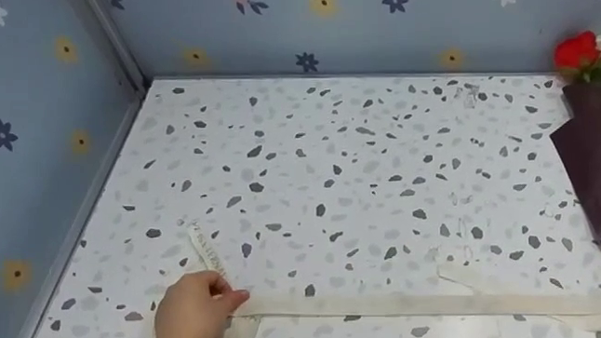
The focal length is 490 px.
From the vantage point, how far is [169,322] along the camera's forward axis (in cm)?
51.1

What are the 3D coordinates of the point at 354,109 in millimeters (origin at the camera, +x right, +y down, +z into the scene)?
(83, -90, 764)

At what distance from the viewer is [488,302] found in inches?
19.98

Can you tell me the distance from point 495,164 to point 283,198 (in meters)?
0.290

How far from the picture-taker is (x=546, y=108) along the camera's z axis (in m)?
0.689

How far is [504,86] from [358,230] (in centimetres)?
34.6

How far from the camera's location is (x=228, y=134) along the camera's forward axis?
2.542ft

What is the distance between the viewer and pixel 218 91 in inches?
33.31

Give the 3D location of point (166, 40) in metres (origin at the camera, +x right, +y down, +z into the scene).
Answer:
(-0.198, -0.198, 0.885)

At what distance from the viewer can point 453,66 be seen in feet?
2.645

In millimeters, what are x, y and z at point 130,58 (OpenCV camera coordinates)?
(-257, -170, 908)

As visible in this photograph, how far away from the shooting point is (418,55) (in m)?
0.806

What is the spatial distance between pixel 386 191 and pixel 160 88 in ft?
1.385

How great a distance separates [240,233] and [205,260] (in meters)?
0.052

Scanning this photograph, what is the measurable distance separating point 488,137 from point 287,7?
14.19 inches

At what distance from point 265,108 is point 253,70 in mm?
113

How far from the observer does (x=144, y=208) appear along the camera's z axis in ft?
2.317

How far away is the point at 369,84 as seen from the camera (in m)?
0.795
